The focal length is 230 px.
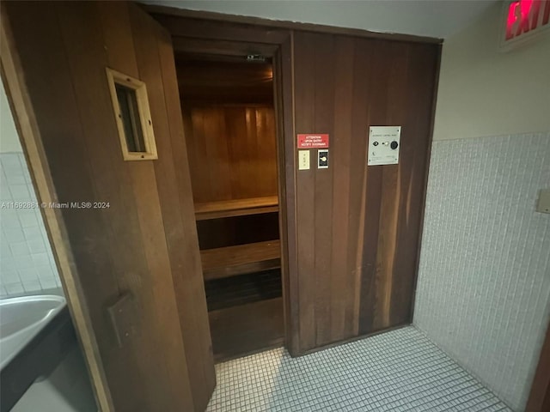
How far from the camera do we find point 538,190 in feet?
3.50

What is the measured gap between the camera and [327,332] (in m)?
1.71

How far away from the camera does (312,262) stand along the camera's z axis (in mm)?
1525

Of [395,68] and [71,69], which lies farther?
[395,68]

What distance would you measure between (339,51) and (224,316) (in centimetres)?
223

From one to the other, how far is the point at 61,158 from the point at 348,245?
149 centimetres

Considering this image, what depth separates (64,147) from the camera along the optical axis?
0.64 m

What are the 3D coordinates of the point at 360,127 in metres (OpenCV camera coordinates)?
(0.52, -0.48, 1.40)

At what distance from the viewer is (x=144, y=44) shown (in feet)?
2.92

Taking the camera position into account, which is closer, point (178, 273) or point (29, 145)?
point (29, 145)

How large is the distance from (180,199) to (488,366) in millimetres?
2010

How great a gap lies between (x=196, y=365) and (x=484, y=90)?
2.14m

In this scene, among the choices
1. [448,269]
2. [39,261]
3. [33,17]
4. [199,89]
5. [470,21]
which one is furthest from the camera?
[199,89]

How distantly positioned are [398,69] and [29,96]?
1.67 m

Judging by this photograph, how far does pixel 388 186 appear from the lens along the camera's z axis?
60.8 inches

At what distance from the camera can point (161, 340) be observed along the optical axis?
39.3 inches

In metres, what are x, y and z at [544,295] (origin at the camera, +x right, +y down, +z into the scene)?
(1.28, 0.43, 1.09)

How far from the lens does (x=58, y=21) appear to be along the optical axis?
613 mm

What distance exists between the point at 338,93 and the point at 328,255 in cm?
100

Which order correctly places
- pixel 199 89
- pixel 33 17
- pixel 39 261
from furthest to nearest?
pixel 199 89 > pixel 39 261 > pixel 33 17

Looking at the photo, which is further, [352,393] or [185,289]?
[352,393]

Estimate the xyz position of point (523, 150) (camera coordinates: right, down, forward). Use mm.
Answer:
(1183, -264, 1096)

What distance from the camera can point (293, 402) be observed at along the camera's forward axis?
4.44ft
